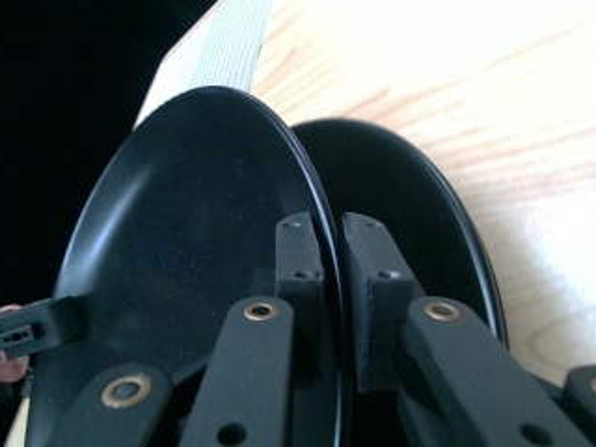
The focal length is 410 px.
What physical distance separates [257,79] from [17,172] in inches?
23.55

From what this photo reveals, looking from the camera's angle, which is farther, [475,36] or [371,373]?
[475,36]

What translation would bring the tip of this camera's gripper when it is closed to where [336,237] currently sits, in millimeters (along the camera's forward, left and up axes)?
(-17, -1, 3)

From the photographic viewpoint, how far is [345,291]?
3.54 inches

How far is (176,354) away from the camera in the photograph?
18.3cm

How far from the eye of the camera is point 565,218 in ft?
0.405

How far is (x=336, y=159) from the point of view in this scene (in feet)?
0.543

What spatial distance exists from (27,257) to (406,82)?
80.1 centimetres

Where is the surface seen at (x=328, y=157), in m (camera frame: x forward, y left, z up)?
(0.170, -0.013, 0.028)

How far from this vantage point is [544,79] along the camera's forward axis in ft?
0.484

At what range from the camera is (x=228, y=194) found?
17.6 cm

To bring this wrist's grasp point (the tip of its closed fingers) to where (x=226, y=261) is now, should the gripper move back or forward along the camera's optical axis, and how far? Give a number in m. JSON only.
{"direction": "forward", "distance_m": 0.059}

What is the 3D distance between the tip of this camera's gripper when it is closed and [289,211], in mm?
26

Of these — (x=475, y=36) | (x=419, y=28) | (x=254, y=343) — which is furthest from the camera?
(x=419, y=28)

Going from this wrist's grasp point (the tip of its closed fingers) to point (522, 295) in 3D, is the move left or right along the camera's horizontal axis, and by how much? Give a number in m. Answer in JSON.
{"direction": "right", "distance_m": 0.061}

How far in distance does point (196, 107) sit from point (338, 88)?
0.097 m

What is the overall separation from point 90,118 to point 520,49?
776 mm

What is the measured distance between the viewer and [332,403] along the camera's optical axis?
0.281 feet

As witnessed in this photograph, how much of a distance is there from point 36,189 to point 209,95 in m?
0.715

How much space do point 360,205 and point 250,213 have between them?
0.045 meters

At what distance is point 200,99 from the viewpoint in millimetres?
181

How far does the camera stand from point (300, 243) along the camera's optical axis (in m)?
0.089

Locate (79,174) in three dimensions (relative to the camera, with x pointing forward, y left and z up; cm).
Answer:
(77.0, 42.1, 9.5)

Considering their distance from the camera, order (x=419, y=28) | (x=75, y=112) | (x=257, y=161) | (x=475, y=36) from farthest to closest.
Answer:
1. (x=75, y=112)
2. (x=419, y=28)
3. (x=475, y=36)
4. (x=257, y=161)

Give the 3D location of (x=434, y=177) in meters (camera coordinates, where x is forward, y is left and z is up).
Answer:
(0.124, -0.042, 0.014)

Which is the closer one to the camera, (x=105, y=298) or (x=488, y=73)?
(x=488, y=73)

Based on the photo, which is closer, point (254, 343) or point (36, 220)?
point (254, 343)
